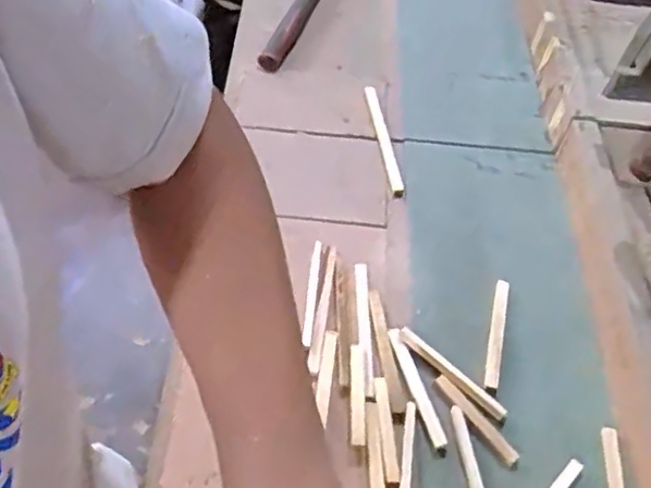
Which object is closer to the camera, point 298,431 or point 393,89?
point 298,431

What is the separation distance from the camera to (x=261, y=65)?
39.09 inches

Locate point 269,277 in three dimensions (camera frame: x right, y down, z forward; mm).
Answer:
(-32, 19, 368)

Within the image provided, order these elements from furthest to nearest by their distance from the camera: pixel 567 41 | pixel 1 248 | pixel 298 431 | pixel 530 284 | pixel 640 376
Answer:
pixel 567 41 → pixel 530 284 → pixel 640 376 → pixel 298 431 → pixel 1 248

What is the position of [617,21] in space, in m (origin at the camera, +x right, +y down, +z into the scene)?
(0.536, -0.408, 1.199)

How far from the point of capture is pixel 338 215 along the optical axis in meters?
0.81

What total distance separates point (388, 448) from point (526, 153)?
0.47m

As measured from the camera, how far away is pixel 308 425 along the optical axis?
13.91 inches

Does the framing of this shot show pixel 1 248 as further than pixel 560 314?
No

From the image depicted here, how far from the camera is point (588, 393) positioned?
26.96 inches

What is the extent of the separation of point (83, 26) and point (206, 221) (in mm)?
120

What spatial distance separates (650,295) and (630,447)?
0.526 ft

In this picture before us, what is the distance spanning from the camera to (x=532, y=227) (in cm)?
79.9

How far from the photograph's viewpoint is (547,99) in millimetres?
929

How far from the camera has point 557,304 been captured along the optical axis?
736 mm

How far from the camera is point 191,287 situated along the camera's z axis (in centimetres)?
36.1

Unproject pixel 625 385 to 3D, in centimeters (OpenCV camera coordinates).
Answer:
(31.0, 14.6, 67.5)

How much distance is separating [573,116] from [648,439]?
42.6 centimetres

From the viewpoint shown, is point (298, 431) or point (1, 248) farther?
point (298, 431)

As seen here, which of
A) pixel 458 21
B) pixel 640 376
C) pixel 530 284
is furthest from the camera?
pixel 458 21

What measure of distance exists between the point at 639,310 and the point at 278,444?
50.5cm

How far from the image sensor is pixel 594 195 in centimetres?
81.0

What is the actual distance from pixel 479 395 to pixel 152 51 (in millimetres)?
497
